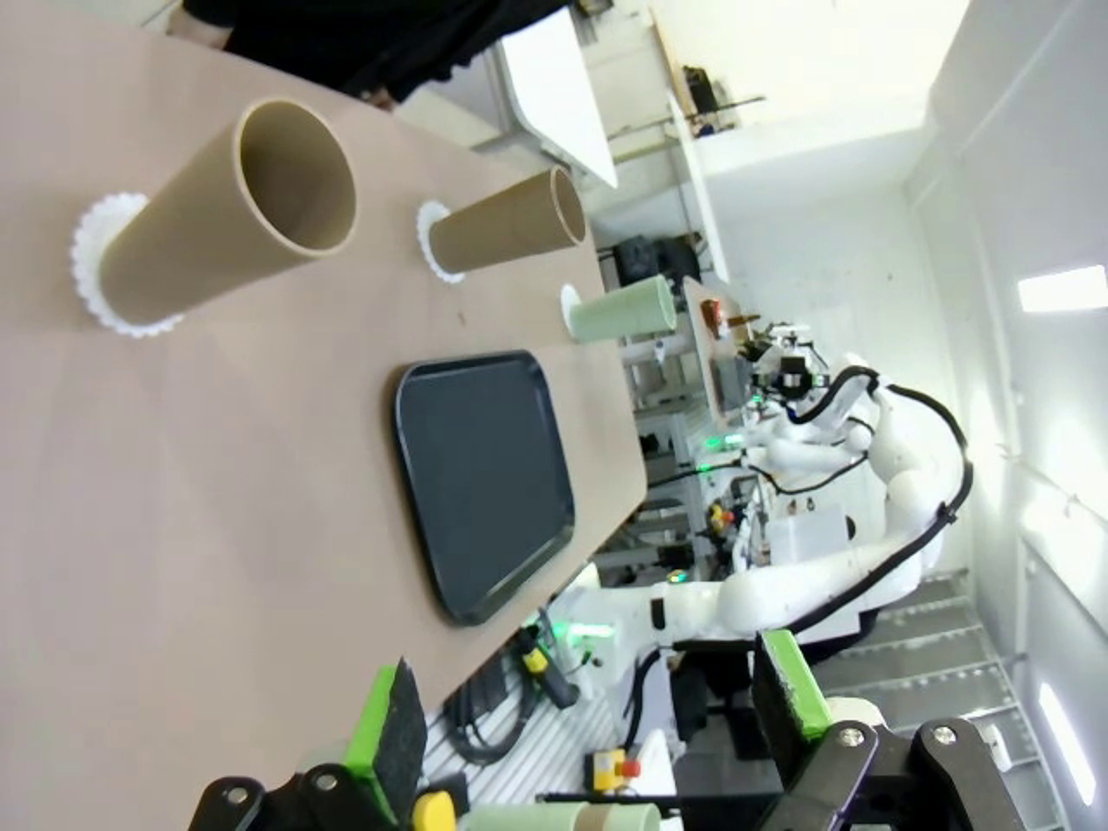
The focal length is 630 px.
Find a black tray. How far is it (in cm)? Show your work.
Location: (478, 442)
Opposite edges: (459, 360), (513, 591)
Apparent span = sqrt((513 - 459)**2 + (591 - 360)**2) = 237 px
Real span ~ 26.1 cm
Depth = focal length * real span / apparent span = 630 * 26.1 / 237 = 69.4 cm
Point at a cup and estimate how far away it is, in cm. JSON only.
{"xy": [289, 203], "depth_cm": 31.6}
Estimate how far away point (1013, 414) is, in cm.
319.2
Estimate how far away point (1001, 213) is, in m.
2.859
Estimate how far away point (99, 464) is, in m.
0.294
